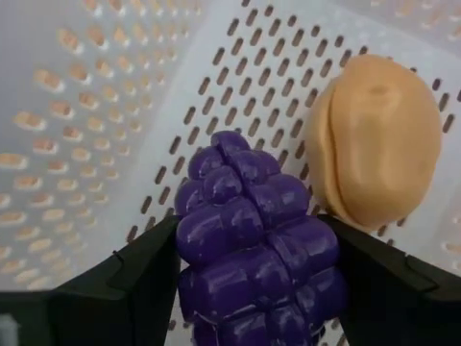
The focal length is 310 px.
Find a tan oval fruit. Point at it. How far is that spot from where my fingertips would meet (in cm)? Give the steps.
Where the fingertips would meet: at (248, 227), depth: about 10.9 cm
Tan oval fruit: at (378, 144), depth: about 9.7 cm
Ahead = object depth - fingertip depth = 9.7 - 10.9 = -1.2 cm
Right of the fingertips: about 4.0 cm
Down from the fingertips: about -2.8 cm
Distance = sqrt(ahead^2 + right^2 + down^2) = sqrt((-1.2)^2 + 4.0^2 + (-2.8)^2) = 5.0 cm
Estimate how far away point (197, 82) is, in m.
0.137
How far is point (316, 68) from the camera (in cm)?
13.2
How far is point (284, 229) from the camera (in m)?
0.081
